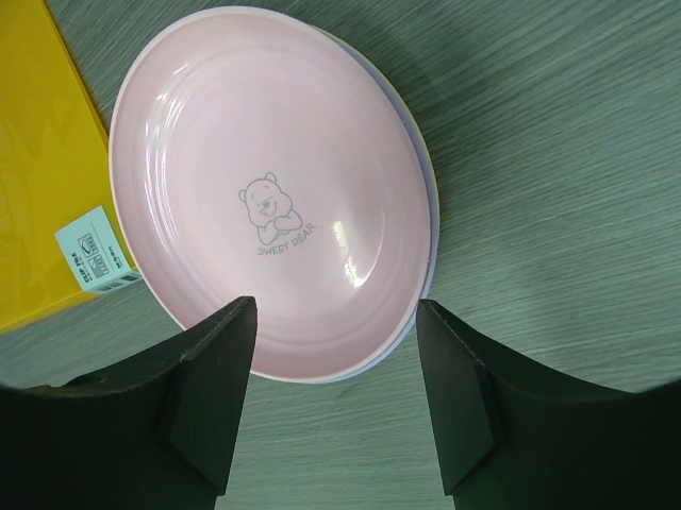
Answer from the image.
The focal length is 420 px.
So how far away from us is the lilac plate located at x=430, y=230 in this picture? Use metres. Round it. 0.18m from the camera.
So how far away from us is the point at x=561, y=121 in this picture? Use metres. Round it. 0.19m from the camera.
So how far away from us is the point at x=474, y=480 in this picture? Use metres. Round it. 0.09m from the camera.
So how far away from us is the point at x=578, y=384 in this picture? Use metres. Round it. 0.07m from the camera.
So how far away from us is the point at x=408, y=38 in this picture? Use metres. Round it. 0.20m from the camera.
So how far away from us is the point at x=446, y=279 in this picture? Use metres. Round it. 0.23m from the camera.
